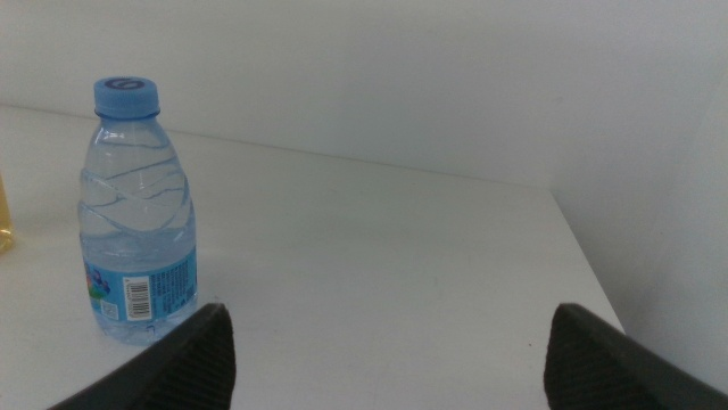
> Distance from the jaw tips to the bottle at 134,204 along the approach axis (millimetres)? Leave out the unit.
169
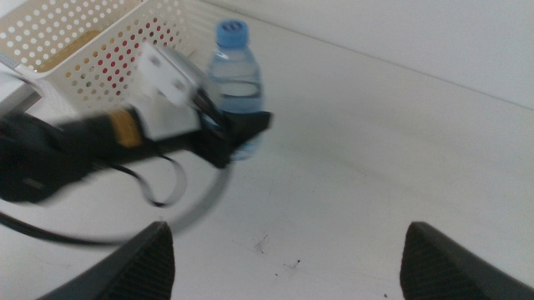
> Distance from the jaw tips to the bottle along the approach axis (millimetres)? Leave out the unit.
270
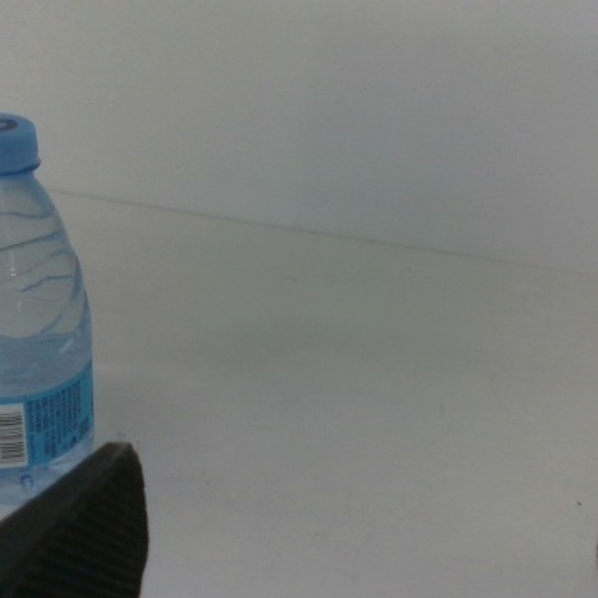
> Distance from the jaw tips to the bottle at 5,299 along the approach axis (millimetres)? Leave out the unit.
170
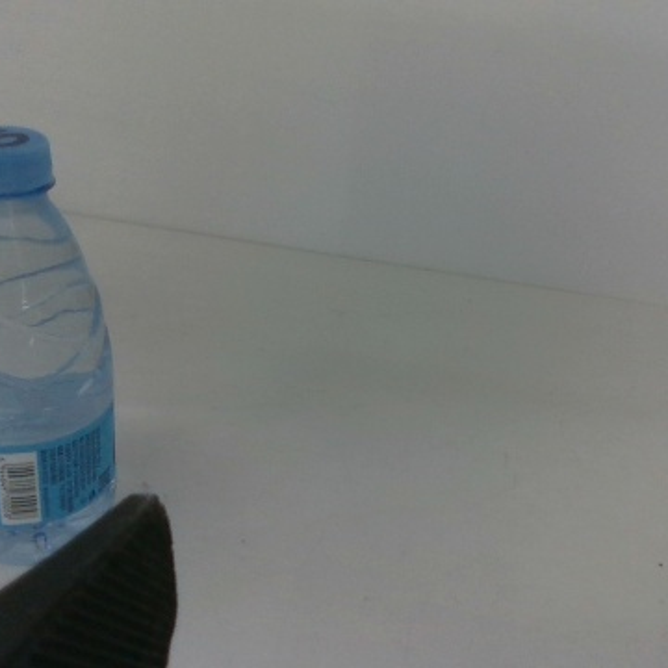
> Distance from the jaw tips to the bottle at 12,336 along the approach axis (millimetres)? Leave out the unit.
168
